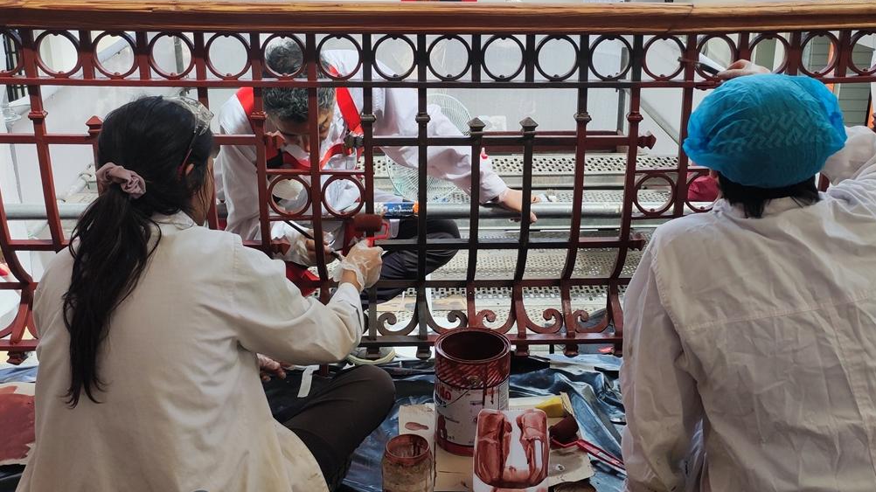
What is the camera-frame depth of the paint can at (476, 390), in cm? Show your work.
Edge pixels: (472, 328), (470, 455)
True size across the line of sight: about 26.1 cm
Size in pixels = sqrt((472 - 470)^2 + (455 - 328)^2) = 127 px
Focal length: about 900 px
Depth = focal length * true size / size in pixels = 900 * 26.1 / 127 = 185.0 cm
